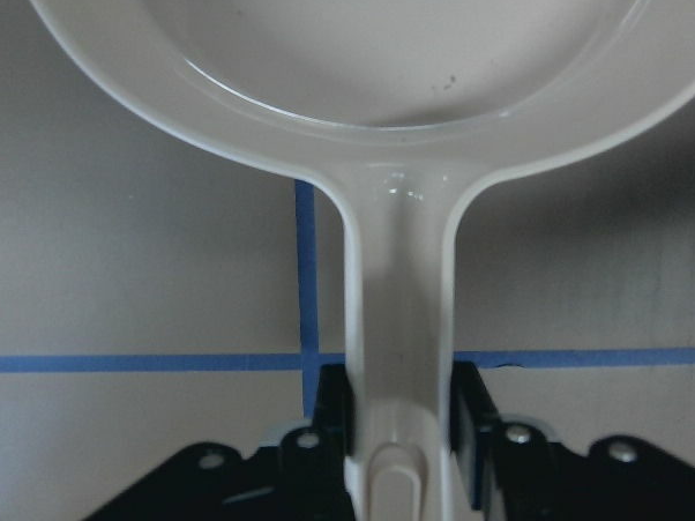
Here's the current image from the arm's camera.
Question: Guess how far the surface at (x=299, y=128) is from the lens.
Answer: 19.1 centimetres.

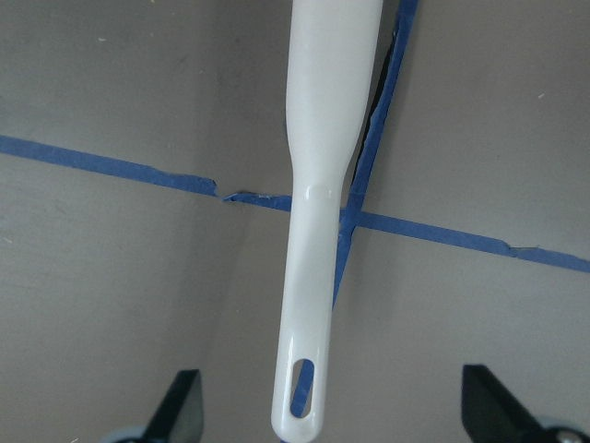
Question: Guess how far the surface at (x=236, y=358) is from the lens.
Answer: 28.4 centimetres.

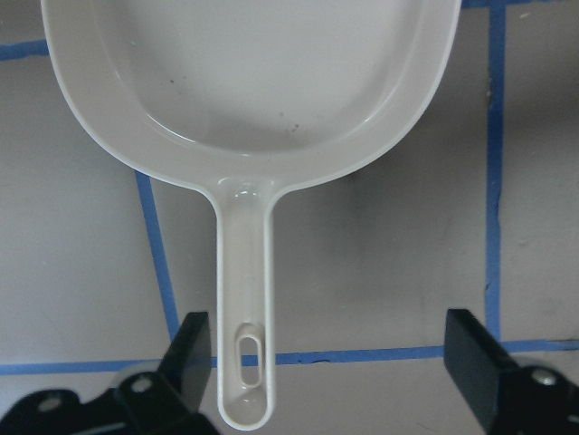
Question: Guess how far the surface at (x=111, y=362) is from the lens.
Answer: 33.7 centimetres.

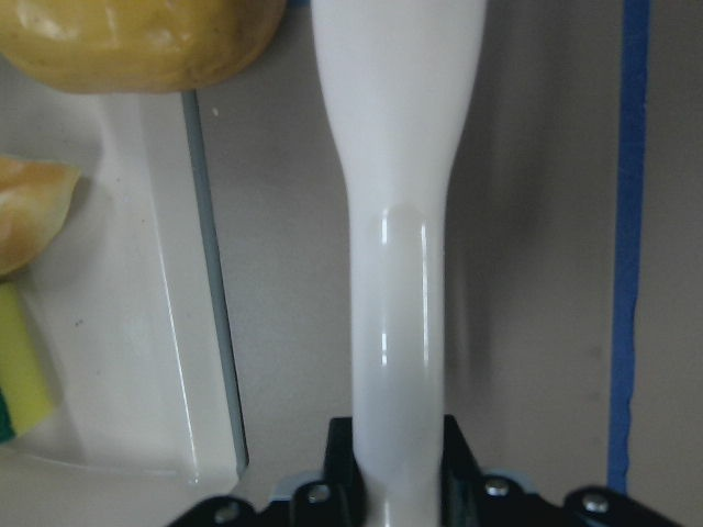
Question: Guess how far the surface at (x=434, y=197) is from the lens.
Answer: 11.1 centimetres.

